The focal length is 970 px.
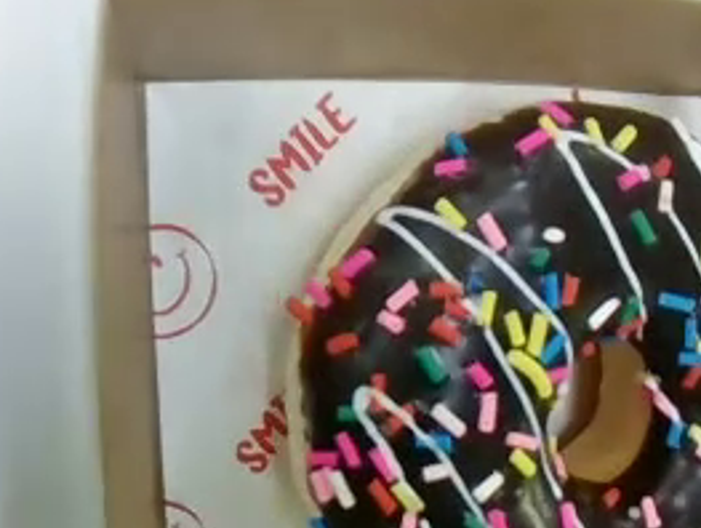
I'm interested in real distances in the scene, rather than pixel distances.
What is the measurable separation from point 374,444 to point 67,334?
0.051 metres

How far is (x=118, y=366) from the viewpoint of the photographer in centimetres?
13.8

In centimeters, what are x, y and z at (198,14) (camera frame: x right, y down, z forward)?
(-1.9, -3.3, 12.4)

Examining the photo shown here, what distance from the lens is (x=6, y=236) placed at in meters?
0.137

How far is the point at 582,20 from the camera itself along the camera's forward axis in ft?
0.472

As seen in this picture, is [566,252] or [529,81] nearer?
[566,252]

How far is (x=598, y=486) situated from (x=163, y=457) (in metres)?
0.069

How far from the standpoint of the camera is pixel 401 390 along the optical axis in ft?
0.417

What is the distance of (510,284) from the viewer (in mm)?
128

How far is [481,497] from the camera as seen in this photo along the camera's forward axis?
12.9cm

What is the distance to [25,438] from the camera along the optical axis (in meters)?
0.142

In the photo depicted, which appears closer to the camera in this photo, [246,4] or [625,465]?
[246,4]

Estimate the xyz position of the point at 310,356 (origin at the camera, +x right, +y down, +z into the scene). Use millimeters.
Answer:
(-5, 13, 133)

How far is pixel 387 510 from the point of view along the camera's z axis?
0.424ft

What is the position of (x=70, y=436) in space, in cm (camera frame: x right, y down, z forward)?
(-4.4, 2.7, 14.5)

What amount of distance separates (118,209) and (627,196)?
73mm

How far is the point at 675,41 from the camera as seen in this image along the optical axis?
15.3 centimetres

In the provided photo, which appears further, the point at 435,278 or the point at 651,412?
the point at 651,412

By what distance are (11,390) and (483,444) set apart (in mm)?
71

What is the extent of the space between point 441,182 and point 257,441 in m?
0.053

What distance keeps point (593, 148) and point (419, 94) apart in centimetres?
3.4
